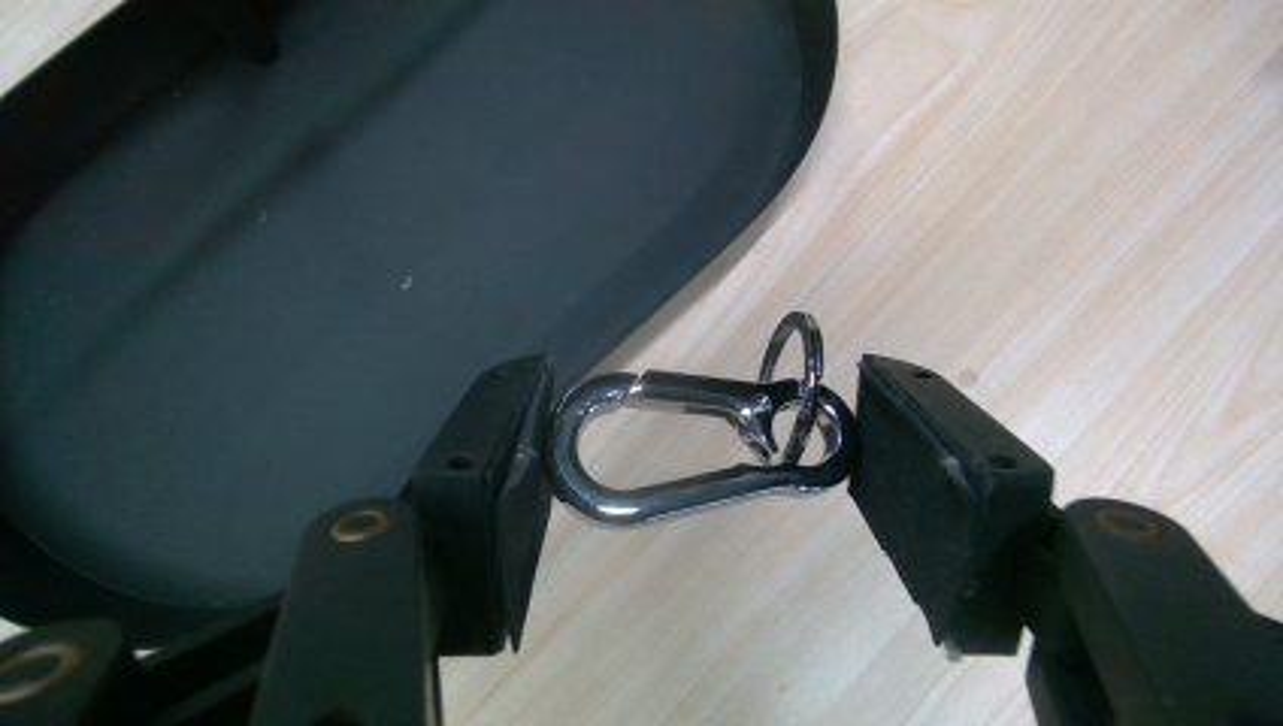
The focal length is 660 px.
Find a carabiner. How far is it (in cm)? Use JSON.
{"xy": [742, 400], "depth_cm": 9.6}
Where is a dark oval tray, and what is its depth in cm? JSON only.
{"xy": [388, 210], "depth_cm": 20.8}
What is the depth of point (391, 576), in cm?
5.9
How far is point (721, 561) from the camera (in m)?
0.21
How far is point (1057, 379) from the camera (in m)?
0.23
